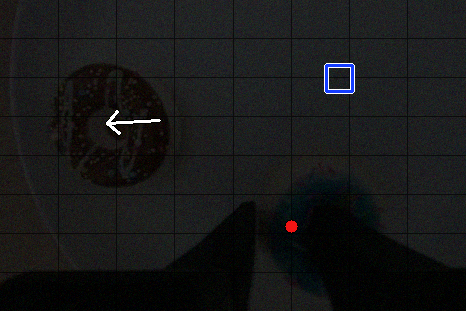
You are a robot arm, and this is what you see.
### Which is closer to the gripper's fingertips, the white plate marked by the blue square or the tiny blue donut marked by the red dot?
The tiny blue donut is nearest.

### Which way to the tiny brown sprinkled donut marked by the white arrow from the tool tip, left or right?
Left, I think.

